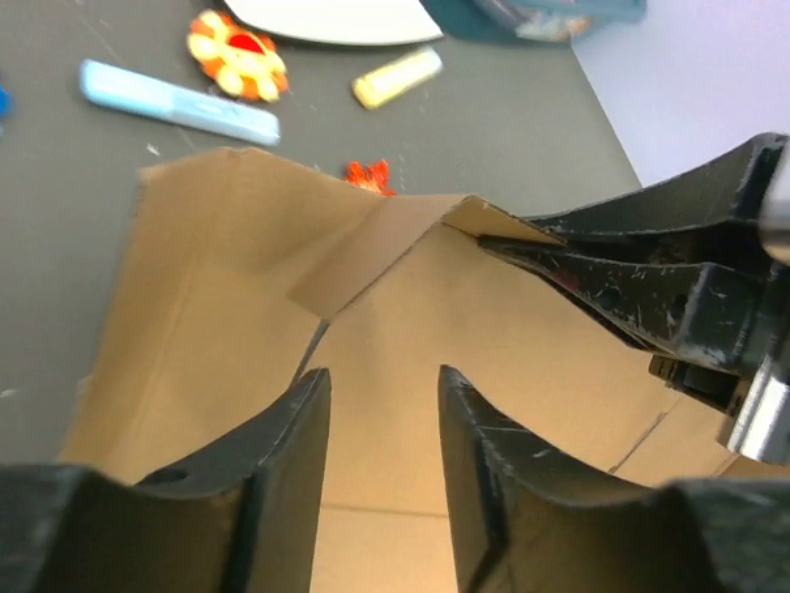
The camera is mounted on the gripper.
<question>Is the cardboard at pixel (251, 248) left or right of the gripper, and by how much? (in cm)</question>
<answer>5.1 centimeters to the left, roughly.</answer>
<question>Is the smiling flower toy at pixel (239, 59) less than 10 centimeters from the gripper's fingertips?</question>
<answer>No</answer>
